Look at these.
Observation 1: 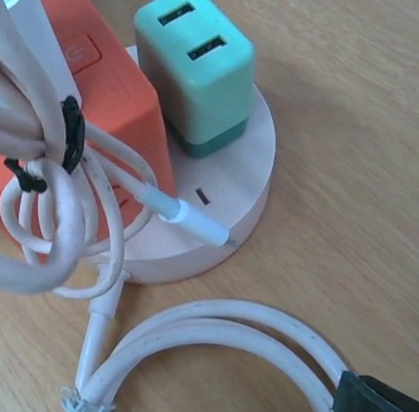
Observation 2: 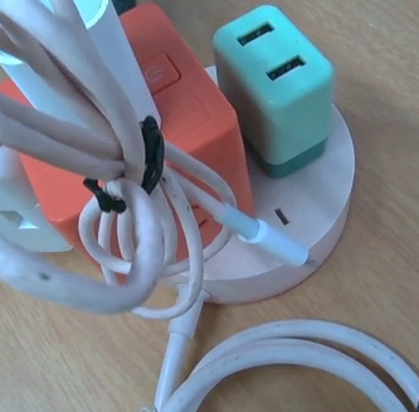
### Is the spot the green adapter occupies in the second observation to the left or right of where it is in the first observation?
Right

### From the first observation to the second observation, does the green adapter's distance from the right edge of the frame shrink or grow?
Shrink

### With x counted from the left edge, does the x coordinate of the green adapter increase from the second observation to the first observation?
No

